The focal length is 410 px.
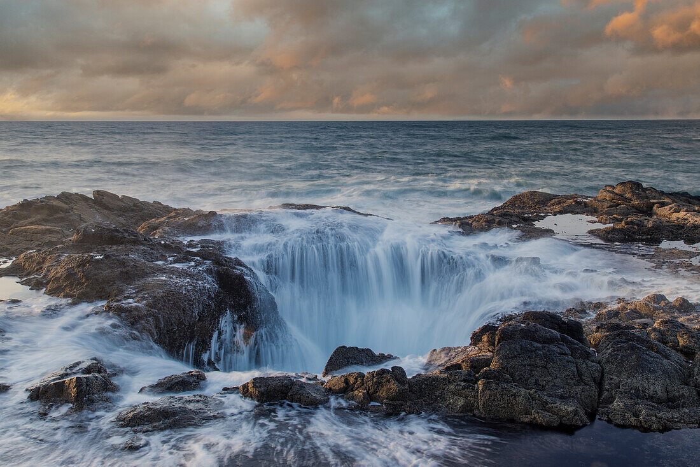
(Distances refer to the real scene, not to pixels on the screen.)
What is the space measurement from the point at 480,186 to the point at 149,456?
77.2 ft

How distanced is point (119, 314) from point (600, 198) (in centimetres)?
1655

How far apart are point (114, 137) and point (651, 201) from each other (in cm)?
6610

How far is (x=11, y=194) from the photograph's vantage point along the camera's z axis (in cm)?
2028

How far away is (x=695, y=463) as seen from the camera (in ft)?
13.0

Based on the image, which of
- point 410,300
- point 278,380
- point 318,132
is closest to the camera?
point 278,380

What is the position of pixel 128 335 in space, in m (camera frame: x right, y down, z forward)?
(-3.40, 1.56, 6.24)

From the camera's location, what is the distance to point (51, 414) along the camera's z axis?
4.48 m

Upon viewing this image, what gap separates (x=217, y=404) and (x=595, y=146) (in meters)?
52.1

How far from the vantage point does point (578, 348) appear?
554 cm

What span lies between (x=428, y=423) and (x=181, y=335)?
4350 millimetres

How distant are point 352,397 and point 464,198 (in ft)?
61.9

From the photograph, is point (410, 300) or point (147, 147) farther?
point (147, 147)

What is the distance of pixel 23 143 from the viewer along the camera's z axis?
4678cm

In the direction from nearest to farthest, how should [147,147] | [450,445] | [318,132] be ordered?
1. [450,445]
2. [147,147]
3. [318,132]

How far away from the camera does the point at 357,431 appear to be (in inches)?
179

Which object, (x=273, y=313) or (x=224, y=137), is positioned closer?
(x=273, y=313)

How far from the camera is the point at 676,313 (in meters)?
7.36

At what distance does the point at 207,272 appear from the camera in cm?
808

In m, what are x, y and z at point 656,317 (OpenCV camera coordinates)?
(5.38, 1.47, 7.14)

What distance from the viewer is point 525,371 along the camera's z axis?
5.16 meters

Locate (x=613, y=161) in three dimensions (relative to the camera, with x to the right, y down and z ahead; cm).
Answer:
(2240, -612, 3462)

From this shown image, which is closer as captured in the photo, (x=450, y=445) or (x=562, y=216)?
(x=450, y=445)
